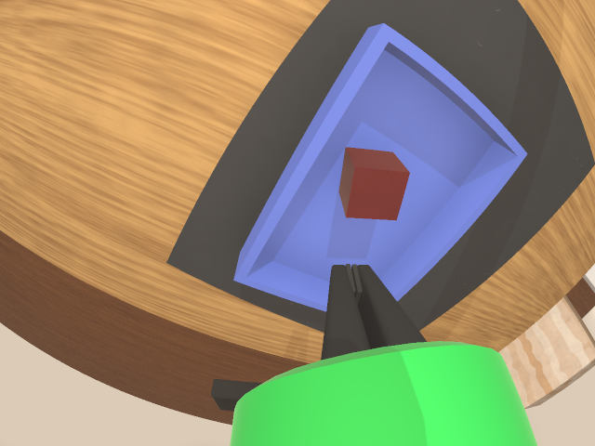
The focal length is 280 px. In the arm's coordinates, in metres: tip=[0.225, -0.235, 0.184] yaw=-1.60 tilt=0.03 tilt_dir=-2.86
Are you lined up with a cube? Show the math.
Cube: pixel (372, 184)
Going straight down, the gripper lands at: (328, 178)
Offset right in the picture ≈ 0.022 m
Offset up in the picture ≈ 0.013 m (measured parallel to the ground, though from here the point appears below the landing spot)
Picture right, in the arm's axes = (cos(yaw), sin(yaw)) = (cos(-1.60), sin(-1.60)) = (-0.029, -1.000)
Picture up, in the arm's axes = (-sin(yaw), cos(yaw)) = (1.000, -0.029)
Move = offset right · picture right + offset up · picture up = 0.022 · (-0.029, -1.000) + 0.013 · (1.000, -0.029) = (0.012, -0.022) m
Target = tip + move = (0.225, -0.235) + (0.012, -0.022) = (0.237, -0.257) m
Distance to move = √(0.012² + (-0.022)²) = 0.025 m
Lined up (within 0.02 m)? 0.025 ≥ 0.02, so no
